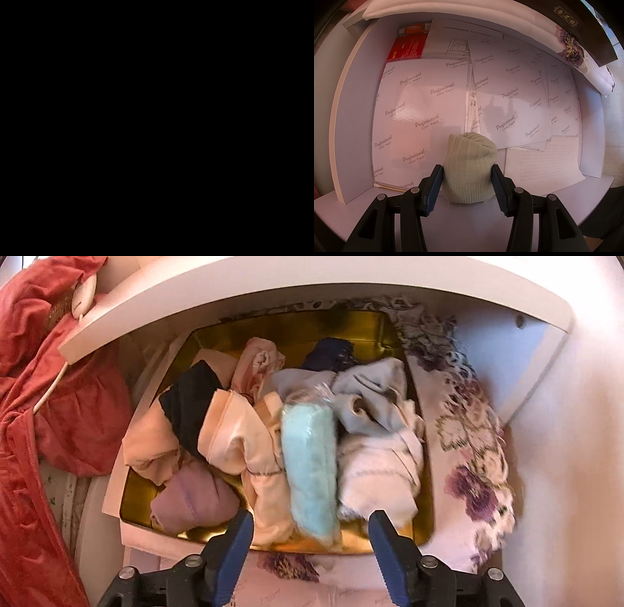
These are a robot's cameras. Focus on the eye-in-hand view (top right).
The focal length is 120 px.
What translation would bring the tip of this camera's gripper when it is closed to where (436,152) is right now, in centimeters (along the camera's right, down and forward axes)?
(-3.5, -1.2, 0.8)

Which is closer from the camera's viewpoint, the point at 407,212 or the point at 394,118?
the point at 407,212

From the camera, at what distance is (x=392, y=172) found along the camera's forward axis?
13.1cm

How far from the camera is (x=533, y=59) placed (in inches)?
6.32

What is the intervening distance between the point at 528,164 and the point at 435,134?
0.450 ft

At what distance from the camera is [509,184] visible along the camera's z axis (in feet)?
0.26

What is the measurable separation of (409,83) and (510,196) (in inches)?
6.35

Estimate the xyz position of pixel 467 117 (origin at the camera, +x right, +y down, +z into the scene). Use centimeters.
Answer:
(0.2, -1.8, 14.2)

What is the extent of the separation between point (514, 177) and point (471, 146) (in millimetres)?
94

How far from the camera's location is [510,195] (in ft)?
0.23

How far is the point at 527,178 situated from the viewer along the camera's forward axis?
157 mm

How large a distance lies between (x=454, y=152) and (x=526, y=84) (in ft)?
0.48

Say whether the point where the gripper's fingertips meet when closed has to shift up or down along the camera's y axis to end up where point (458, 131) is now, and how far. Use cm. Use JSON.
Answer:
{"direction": "up", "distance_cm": 3.6}

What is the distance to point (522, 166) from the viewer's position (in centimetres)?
15.6

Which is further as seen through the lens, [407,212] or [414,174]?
[414,174]

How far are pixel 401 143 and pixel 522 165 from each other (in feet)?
0.55

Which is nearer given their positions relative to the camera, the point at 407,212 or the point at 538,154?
the point at 407,212

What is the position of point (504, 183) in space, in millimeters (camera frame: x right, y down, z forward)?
(29, 38, 82)

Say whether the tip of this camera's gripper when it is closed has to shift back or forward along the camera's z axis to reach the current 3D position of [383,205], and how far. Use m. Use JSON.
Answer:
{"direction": "back", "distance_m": 0.078}

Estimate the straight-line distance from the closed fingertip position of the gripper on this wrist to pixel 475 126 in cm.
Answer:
4.6

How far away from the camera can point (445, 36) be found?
0.452 feet

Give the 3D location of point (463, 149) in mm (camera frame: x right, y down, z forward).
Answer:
(-3, 15, 109)

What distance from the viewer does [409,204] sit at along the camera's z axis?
0.06m

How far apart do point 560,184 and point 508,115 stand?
18.4 centimetres

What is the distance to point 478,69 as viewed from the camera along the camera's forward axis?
0.473ft
